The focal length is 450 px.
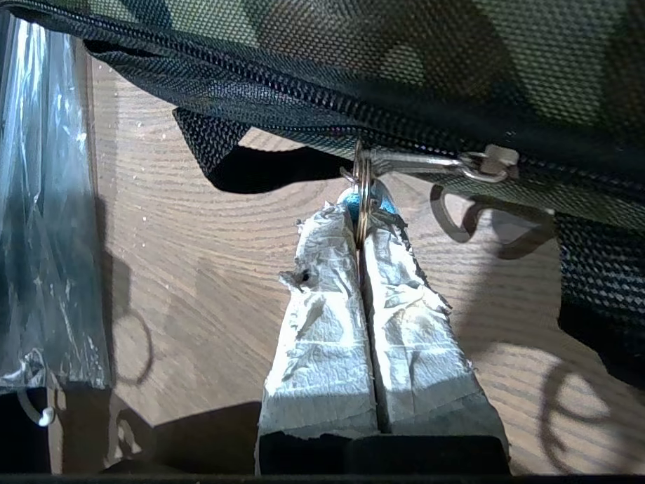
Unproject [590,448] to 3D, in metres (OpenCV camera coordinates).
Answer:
(0.139, 0.107, 0.234)

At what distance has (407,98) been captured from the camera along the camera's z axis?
91 mm

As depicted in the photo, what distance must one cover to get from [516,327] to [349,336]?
19.3 centimetres

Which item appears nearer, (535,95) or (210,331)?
(535,95)

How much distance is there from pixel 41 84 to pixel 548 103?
46.7 centimetres

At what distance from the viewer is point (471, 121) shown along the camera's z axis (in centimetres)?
8.6

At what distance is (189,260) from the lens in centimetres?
39.7

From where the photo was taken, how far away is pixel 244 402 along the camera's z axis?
39.0 centimetres

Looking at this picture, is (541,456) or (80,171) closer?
(541,456)

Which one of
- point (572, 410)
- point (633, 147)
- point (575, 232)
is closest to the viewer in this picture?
point (633, 147)

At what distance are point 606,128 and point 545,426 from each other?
22.0 centimetres

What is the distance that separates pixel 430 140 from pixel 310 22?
3.5 cm

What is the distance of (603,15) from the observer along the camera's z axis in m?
0.07

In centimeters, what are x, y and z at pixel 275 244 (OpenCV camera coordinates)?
(-3.5, 0.2, 33.6)

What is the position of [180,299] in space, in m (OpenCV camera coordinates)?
(-0.130, 0.053, 0.416)

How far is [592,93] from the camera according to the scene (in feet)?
0.24

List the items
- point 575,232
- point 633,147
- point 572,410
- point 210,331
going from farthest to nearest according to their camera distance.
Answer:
point 210,331 → point 572,410 → point 575,232 → point 633,147

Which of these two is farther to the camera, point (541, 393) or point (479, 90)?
point (541, 393)

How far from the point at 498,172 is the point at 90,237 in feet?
1.54

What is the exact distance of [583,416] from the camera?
234 millimetres

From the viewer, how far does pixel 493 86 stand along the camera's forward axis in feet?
0.27

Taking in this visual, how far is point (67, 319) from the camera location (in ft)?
1.59
